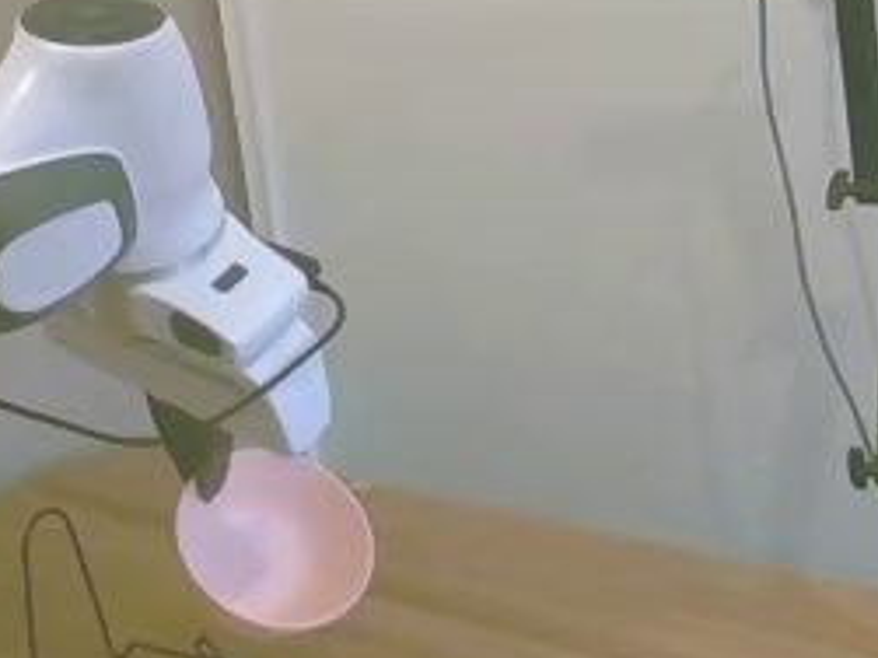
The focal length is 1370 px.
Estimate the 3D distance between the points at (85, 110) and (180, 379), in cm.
20.3
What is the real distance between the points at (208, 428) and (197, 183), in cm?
18.9
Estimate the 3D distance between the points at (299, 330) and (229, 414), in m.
0.072
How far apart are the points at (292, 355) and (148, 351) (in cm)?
9.9
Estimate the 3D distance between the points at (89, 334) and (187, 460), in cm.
10.4
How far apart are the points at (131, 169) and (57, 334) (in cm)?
21.0
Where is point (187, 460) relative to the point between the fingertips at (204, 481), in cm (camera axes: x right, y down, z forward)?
-0.8, -1.7, -2.7
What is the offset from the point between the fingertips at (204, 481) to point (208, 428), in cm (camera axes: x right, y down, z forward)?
0.8, -4.0, -5.4
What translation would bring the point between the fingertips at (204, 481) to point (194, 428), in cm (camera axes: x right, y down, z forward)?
0.0, -4.0, -5.7
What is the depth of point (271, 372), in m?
0.726
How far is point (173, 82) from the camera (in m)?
0.659
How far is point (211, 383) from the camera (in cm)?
76.7
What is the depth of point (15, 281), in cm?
63.2
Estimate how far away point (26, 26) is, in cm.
64.6
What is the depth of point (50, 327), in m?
0.842
